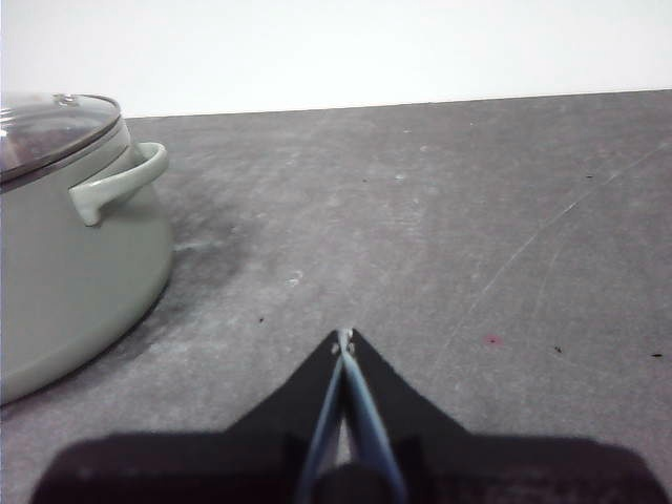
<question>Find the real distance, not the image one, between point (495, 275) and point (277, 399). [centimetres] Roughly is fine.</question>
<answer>29 centimeters</answer>
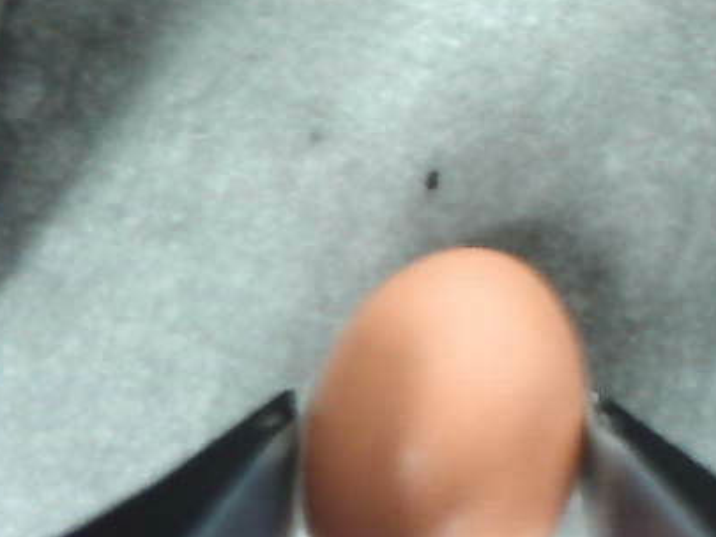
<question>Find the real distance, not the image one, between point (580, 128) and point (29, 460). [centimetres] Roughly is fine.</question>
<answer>12 centimeters</answer>
